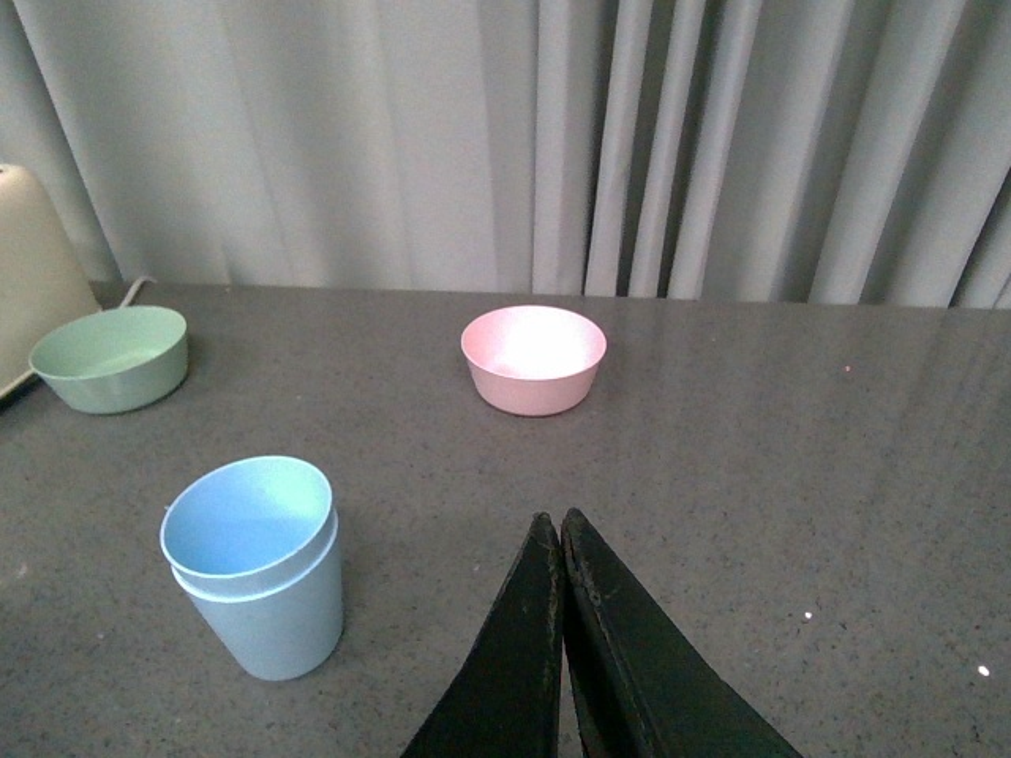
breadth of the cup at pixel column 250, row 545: 2.9 inches.
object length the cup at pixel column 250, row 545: 4.4 inches.
